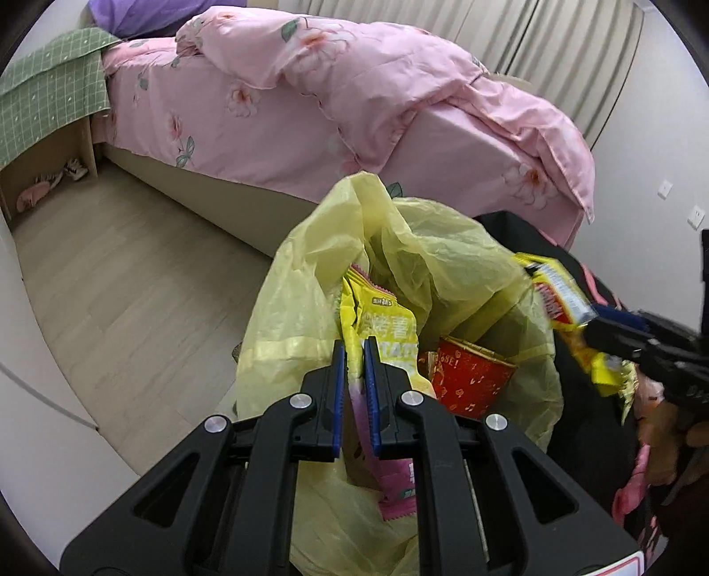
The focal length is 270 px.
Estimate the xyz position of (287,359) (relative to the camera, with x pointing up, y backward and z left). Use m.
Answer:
(-0.028, -0.097, 0.024)

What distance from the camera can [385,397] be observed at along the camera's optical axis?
0.080 meters

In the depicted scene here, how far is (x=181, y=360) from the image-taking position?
1.791 ft

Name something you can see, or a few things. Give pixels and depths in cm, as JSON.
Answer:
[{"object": "cup", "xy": [470, 377], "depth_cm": 18.3}, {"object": "bed", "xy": [355, 111], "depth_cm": 35.1}, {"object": "chip packet", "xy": [381, 328], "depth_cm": 14.3}, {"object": "trash bag", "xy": [310, 318], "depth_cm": 11.1}]

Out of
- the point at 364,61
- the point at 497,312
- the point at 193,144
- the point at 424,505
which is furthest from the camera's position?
the point at 193,144

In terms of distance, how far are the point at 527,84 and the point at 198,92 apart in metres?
0.811

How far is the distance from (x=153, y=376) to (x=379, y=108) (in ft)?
2.362

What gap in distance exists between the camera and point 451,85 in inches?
14.10

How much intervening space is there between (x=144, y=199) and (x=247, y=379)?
3.723 ft

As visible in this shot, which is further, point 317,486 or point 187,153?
point 187,153

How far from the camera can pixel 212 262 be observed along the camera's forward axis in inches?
29.53

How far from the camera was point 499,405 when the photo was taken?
18.7 centimetres

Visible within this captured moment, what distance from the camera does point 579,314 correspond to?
11.5cm

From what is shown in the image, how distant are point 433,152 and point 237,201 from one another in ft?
1.711

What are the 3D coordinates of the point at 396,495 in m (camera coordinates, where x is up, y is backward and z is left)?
(-0.087, -0.085, -0.018)

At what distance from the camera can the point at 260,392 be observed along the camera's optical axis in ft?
0.299

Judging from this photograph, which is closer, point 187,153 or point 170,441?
point 170,441

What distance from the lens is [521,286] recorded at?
21.0 cm
